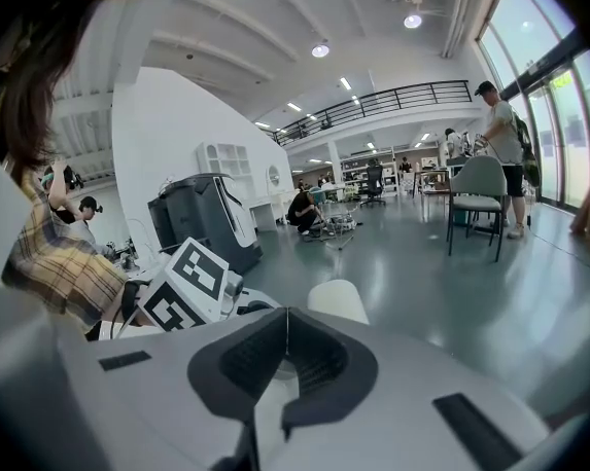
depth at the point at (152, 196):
5 feet
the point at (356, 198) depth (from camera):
17 feet
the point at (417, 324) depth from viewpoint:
2 feet
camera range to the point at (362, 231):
7 feet
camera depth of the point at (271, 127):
24 feet
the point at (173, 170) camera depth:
6 feet
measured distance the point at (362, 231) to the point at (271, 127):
27 feet
